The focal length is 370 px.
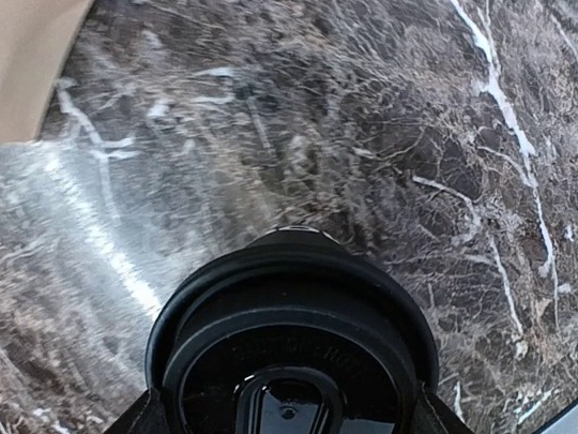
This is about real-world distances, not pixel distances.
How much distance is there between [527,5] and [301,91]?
0.171 metres

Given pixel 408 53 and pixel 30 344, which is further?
pixel 30 344

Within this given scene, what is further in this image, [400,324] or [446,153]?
[446,153]

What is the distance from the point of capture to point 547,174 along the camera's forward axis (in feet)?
0.667

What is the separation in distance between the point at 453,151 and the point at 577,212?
11.3cm

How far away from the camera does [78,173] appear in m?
0.216

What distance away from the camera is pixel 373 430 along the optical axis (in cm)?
8.6

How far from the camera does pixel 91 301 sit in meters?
0.232

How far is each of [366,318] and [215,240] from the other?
5.91 inches

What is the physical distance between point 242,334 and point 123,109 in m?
0.184

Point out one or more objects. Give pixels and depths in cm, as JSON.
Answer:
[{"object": "lid", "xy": [293, 397], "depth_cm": 8.5}]

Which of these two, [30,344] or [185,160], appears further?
[30,344]

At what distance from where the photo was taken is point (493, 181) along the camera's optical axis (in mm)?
207

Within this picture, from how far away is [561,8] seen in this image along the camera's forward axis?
0.597 feet

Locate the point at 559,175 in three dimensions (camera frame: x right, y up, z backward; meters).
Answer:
(0.185, 0.029, -0.203)

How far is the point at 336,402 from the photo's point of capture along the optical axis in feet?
0.275

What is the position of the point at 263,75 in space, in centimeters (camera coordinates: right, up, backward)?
(-1.4, 8.2, -20.2)

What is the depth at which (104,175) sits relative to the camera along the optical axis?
21.6 cm
